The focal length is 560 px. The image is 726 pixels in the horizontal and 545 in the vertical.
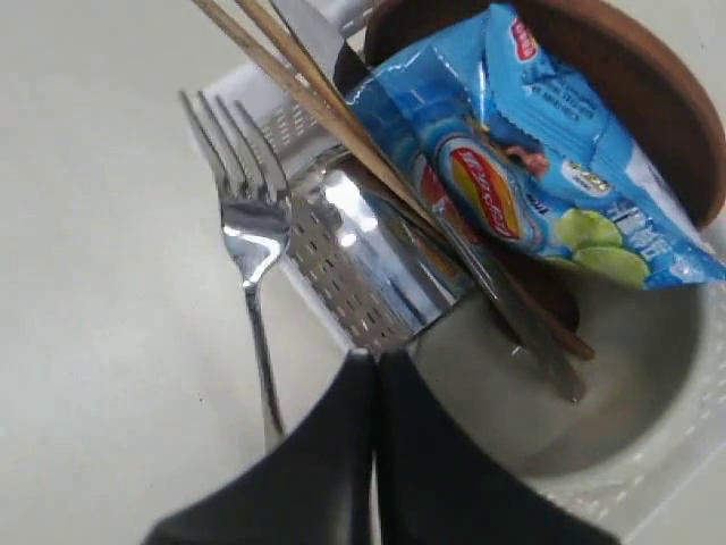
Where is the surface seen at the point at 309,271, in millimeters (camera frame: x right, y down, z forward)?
(-23, 9, 237)

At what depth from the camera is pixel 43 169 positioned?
0.28 m

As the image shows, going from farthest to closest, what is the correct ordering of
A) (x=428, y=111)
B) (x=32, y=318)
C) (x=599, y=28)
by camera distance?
(x=32, y=318), (x=428, y=111), (x=599, y=28)

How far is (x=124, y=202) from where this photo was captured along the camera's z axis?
0.28m

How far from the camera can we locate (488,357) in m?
0.28

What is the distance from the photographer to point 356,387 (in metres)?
0.10

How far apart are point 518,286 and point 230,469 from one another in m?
0.16

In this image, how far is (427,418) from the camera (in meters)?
0.09

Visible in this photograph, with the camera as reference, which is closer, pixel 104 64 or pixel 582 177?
pixel 582 177

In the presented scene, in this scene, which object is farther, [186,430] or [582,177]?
[186,430]

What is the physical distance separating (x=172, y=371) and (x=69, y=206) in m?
0.10

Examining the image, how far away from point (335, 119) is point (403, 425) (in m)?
0.14

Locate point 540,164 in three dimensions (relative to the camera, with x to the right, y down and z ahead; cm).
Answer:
(5.5, -2.7, 17.4)

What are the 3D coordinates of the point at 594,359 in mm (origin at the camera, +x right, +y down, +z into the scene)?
(104, 49, 251)

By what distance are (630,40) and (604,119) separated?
23 mm

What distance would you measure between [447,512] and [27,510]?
0.27m

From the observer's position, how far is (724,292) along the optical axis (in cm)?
20.4

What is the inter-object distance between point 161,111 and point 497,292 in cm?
18.8

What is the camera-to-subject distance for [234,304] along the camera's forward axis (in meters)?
0.28

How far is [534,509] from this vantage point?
2.45 inches

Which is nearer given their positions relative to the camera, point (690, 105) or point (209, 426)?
point (690, 105)

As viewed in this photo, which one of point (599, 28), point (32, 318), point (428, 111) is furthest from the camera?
point (32, 318)

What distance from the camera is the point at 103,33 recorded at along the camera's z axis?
11.28 inches
